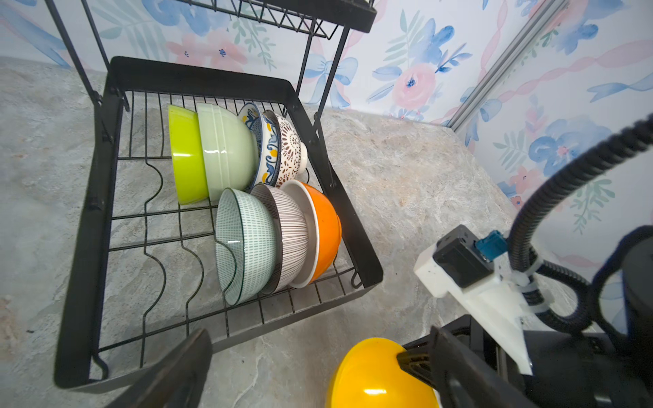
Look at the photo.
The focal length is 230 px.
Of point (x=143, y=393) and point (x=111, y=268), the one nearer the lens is point (x=143, y=393).
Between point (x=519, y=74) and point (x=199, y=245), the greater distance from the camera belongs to point (x=519, y=74).
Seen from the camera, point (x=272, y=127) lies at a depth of 0.282m.
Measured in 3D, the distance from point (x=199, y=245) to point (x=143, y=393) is 0.244m.
